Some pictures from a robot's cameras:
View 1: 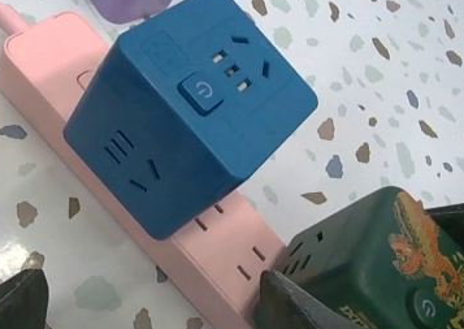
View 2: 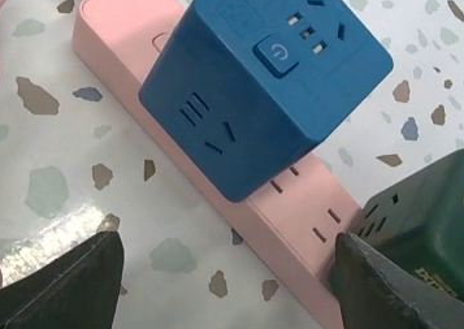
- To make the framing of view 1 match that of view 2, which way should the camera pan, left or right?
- Left.
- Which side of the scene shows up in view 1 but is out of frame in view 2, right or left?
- Right.
